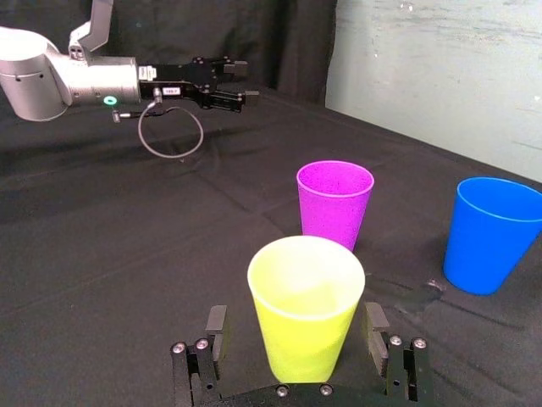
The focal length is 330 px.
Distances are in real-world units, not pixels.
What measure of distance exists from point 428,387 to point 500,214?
8.09 inches

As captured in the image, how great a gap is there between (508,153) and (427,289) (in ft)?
1.85

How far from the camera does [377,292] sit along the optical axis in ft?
0.91

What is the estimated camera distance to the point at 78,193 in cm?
42.2

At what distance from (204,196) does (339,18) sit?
79.0 centimetres

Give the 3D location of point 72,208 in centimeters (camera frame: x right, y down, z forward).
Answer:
(-24.0, -0.1, 39.3)

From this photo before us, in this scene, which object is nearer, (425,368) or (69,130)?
(425,368)

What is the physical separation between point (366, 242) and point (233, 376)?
183 millimetres

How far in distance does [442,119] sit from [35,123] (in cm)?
87.3

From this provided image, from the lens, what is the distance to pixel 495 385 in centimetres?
21.2

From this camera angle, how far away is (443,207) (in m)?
0.39

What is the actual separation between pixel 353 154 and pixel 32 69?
0.42m

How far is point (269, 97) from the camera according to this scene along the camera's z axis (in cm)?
79.1

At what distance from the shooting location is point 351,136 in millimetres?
575

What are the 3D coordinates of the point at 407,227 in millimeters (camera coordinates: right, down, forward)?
(142, 20, 354)

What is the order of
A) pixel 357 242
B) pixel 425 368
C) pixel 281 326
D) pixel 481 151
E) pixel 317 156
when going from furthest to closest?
pixel 481 151 → pixel 317 156 → pixel 357 242 → pixel 281 326 → pixel 425 368

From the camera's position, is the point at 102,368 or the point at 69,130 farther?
the point at 69,130

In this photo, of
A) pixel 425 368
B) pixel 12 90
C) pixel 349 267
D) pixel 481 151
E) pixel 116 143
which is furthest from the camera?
pixel 481 151

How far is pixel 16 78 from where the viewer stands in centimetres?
35.7

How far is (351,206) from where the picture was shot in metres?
0.26

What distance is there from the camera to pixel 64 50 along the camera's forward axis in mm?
750

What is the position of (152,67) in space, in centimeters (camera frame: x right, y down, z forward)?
(-15.6, -18.1, 42.4)

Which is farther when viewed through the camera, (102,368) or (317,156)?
(317,156)
